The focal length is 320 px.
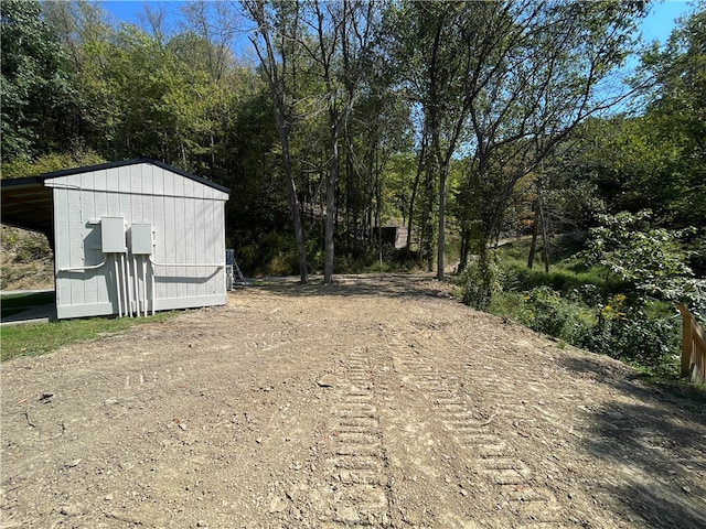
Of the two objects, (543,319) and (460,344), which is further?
(543,319)

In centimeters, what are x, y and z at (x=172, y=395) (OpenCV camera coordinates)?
(-165, 119, 295)

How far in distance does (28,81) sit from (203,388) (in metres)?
19.8

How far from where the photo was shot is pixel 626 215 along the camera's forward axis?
581cm

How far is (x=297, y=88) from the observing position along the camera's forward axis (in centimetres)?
1324

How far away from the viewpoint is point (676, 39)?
9234 mm

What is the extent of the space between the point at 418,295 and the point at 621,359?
15.2 feet

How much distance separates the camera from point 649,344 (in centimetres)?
511

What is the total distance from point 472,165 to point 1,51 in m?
21.5

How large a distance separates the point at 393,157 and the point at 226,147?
857 centimetres

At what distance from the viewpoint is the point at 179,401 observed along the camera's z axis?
283 centimetres

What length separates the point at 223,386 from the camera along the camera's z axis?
124 inches

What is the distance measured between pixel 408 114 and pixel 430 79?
1267 mm

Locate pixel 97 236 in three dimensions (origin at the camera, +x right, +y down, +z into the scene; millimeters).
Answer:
(-4372, -482, 5543)

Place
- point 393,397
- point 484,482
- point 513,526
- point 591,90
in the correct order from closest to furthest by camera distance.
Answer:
point 513,526 → point 484,482 → point 393,397 → point 591,90

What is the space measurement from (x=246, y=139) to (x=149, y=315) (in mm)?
12501

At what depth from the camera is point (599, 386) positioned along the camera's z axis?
3.57m

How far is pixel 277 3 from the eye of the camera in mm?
9781

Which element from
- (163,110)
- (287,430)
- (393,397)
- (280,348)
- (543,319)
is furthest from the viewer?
(163,110)

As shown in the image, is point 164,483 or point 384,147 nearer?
point 164,483

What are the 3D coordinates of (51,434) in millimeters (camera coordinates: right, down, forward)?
(-2177, 1230, 2336)

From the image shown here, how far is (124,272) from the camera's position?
5.78 metres

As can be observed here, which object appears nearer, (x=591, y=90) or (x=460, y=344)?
(x=460, y=344)
